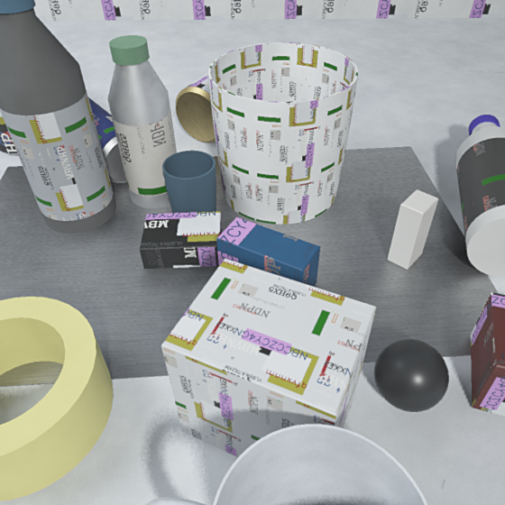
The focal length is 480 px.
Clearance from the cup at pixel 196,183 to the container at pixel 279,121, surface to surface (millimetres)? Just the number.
8

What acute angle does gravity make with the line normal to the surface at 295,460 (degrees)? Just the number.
88

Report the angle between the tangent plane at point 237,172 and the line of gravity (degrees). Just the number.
3

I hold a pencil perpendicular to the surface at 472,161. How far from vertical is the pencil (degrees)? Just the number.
54

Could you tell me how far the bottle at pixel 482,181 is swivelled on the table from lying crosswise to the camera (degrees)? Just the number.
77

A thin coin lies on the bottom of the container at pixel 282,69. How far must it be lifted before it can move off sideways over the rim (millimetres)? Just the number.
120

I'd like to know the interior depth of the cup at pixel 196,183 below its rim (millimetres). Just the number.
53

